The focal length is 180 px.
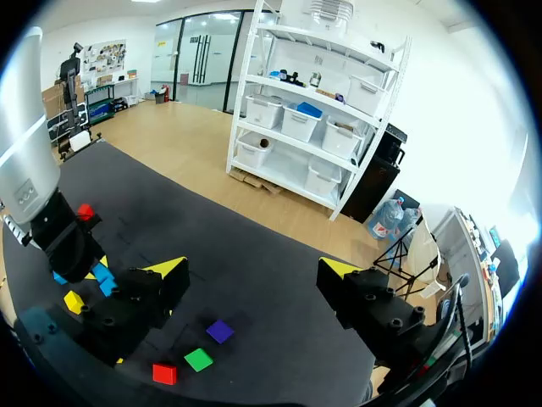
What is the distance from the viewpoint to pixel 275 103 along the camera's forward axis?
125.3 centimetres

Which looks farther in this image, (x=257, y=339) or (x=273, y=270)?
(x=273, y=270)

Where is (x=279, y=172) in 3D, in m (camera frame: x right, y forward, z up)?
(0.181, 1.664, 0.236)

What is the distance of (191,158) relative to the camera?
5.985 ft

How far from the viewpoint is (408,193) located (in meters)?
1.441

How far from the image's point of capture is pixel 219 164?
1843 millimetres

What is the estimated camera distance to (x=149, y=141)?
193.4 centimetres

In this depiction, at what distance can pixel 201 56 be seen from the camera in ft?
8.249

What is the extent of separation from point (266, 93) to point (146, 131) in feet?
5.891

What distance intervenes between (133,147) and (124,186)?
1.924m

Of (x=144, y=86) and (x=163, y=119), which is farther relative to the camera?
(x=144, y=86)

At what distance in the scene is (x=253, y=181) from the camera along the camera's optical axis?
66.10 inches

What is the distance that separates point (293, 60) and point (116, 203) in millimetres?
1759

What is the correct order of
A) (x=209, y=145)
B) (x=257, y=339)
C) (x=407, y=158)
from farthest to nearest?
(x=209, y=145)
(x=407, y=158)
(x=257, y=339)

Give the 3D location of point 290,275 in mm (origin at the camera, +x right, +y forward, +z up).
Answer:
(63, 333, -158)

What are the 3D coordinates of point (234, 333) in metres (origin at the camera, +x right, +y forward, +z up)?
(-0.042, 0.229, -0.222)

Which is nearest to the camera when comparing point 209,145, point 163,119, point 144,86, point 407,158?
point 407,158

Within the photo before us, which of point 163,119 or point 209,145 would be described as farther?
point 163,119

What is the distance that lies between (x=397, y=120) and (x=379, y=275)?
6.205 feet

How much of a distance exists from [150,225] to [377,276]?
414 millimetres

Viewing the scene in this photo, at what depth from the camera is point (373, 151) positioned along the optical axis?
1.064 meters

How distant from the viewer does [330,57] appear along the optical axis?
3.756 ft

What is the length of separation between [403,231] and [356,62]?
1.600m
